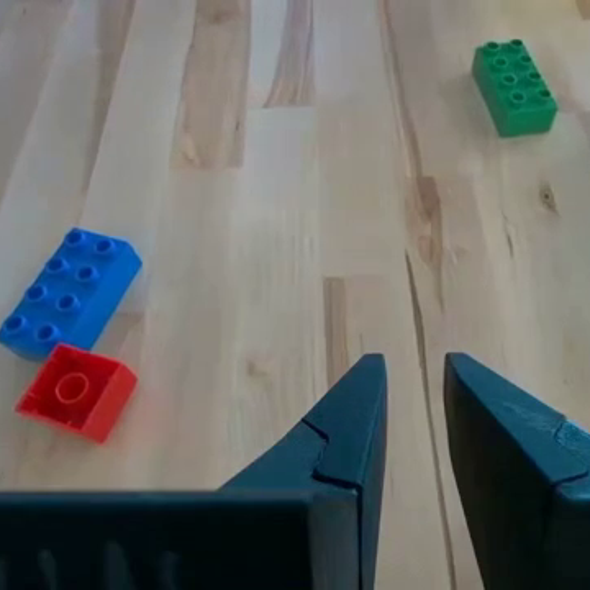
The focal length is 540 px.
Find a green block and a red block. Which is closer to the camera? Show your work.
Green block: pixel (518, 97), depth ≈ 31.1 cm
Red block: pixel (77, 394), depth ≈ 22.1 cm
Compare the depths: 22.1 < 31.1
Closer: red block
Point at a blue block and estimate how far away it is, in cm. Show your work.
Position in the image: (71, 300)
Endpoints: (31, 358), (116, 239)
Apparent size = √((116 - 31)² + (358 - 239)²) = 146 px
Real size ≈ 6.4 cm
Distance = focal length × real size / apparent size = 540 × 6.4 / 146 = 23.7 cm
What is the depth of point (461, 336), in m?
0.256
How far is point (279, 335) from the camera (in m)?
0.255
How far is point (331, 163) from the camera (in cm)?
31.2
